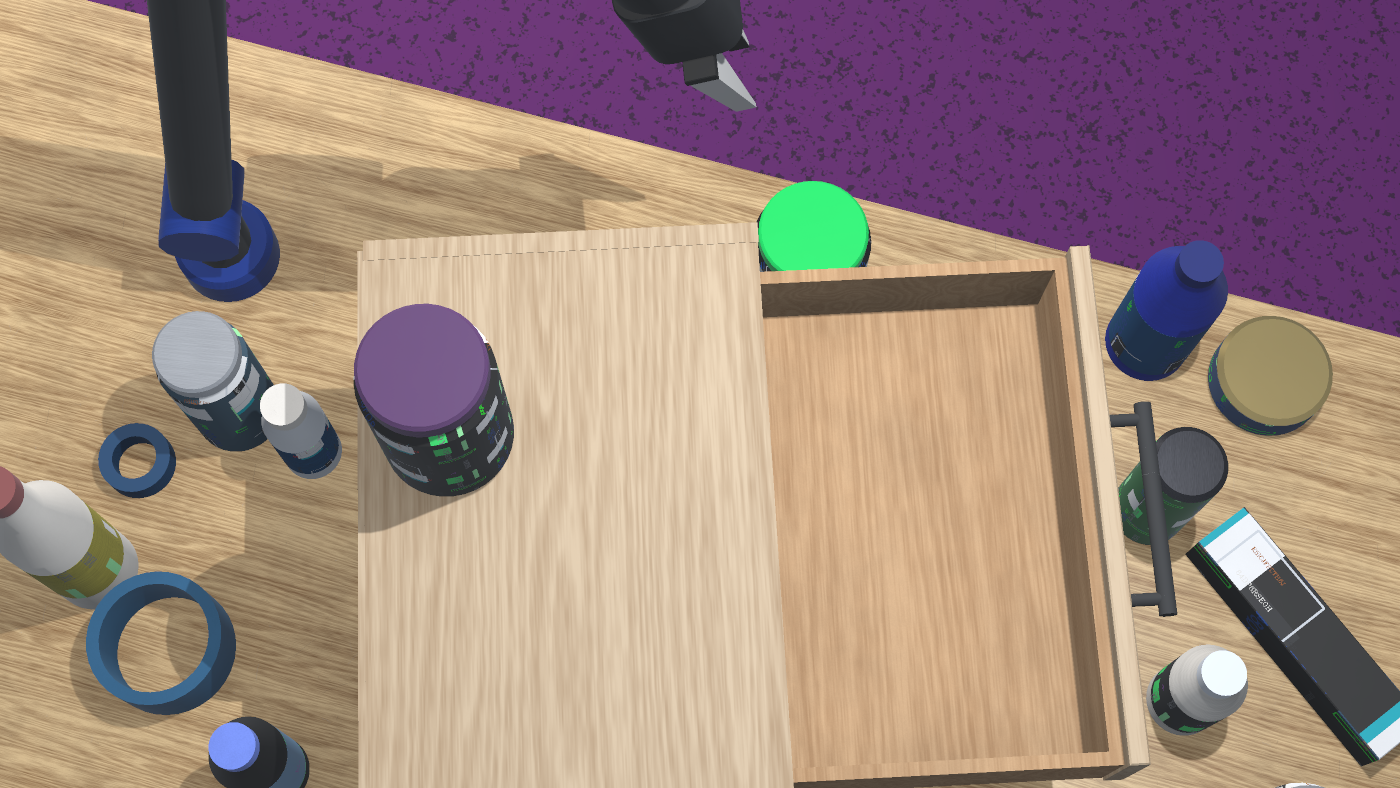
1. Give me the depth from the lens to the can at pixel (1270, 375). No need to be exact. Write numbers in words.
One hundred forty-six centimetres.
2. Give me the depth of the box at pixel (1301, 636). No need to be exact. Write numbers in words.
One hundred forty centimetres.
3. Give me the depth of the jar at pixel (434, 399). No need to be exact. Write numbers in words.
One hundred four centimetres.
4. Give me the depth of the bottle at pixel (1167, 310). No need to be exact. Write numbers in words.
One hundred thirty-eight centimetres.
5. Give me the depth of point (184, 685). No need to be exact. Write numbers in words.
One hundred thirty-seven centimetres.
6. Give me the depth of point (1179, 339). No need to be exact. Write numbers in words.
One hundred forty centimetres.
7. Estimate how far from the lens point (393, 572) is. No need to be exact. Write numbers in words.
One hundred fifteen centimetres.
